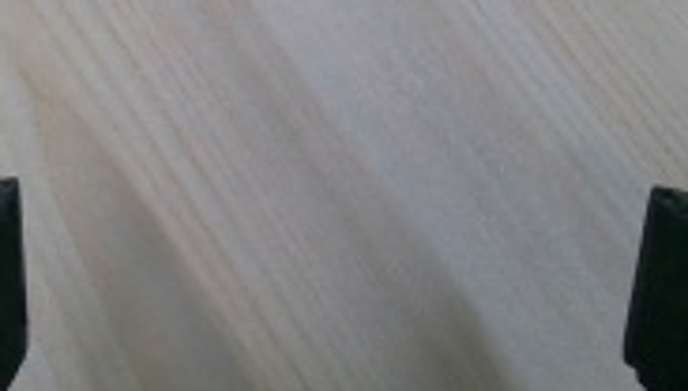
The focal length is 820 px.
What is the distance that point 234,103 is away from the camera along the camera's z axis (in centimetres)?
13.6

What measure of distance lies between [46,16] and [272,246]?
56 mm

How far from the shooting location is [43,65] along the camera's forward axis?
0.13 m

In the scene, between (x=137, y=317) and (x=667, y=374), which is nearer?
(x=667, y=374)

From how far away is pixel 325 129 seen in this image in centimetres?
13.7

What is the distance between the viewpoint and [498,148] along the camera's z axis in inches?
5.51

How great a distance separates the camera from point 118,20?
13.7 cm

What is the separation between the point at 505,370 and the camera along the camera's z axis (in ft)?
0.43

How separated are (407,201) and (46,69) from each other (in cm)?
6.4

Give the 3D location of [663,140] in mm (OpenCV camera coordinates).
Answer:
(53, -9, 143)

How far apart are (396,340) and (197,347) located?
3.1cm

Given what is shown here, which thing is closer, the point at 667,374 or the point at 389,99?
the point at 667,374

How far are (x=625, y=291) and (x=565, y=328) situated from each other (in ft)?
0.04

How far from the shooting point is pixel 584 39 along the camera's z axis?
0.15 m

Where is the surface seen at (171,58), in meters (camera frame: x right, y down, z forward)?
(-0.030, -0.023, 0.136)

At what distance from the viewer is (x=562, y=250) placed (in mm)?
137

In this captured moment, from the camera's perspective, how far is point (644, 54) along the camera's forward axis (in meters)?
0.15

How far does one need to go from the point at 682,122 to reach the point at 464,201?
1.57 inches

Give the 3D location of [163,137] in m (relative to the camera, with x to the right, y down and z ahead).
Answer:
(-0.030, -0.010, 0.133)
